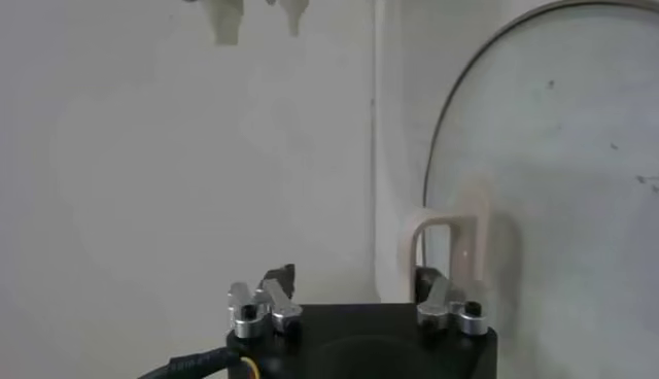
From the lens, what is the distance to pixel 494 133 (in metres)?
0.21

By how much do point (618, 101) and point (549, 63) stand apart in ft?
0.15

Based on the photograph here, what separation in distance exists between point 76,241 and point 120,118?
0.764 ft

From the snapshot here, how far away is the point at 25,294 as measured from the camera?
59.9cm

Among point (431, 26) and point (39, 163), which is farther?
point (39, 163)

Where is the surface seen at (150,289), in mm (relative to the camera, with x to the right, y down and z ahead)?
(-333, 178, 615)

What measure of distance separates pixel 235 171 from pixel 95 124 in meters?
0.23

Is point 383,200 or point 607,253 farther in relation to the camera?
point 383,200

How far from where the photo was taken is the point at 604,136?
138 mm

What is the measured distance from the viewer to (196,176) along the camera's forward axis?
1.881ft

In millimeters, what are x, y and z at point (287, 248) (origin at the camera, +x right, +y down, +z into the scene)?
(-81, 101, 614)

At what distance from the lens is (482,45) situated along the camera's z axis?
0.23 metres

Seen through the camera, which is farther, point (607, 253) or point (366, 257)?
point (366, 257)

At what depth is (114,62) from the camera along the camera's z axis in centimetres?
52.4

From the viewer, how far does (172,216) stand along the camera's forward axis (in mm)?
586

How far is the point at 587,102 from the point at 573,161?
0.086 feet

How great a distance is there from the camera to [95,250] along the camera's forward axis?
1.936 ft
